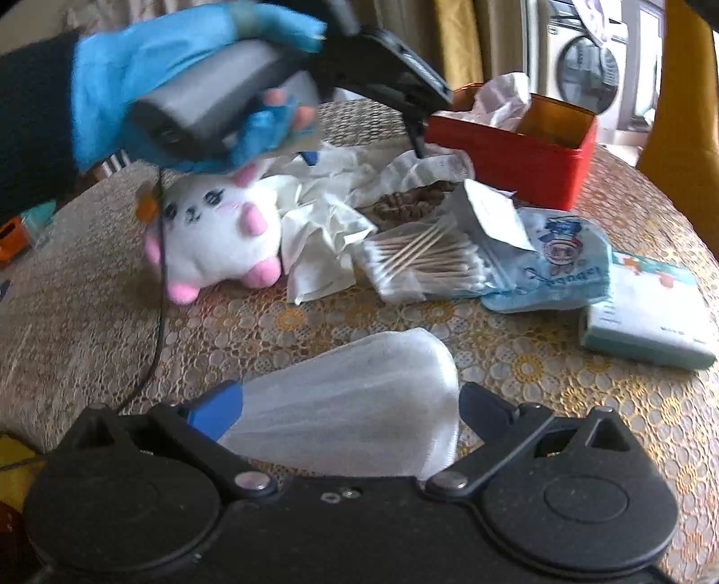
<question>From where this photo was taken, how far away is the white plush bunny (mm)?</question>
<answer>206 millimetres</answer>
<question>How much is the distance from point (607, 171) to the blue printed packet located at (557, 261) (mm)?</question>
<answer>250 millimetres</answer>
<question>which is nearer, point (348, 191) or the patterned tablecloth located at (562, 369)</question>
<answer>the patterned tablecloth located at (562, 369)</answer>
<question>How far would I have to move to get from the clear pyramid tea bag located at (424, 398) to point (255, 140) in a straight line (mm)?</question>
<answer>clear pyramid tea bag not visible</answer>
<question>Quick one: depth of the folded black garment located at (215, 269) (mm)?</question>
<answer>can't see any folded black garment</answer>
<question>Point to the red box.</question>
<answer>(517, 148)</answer>
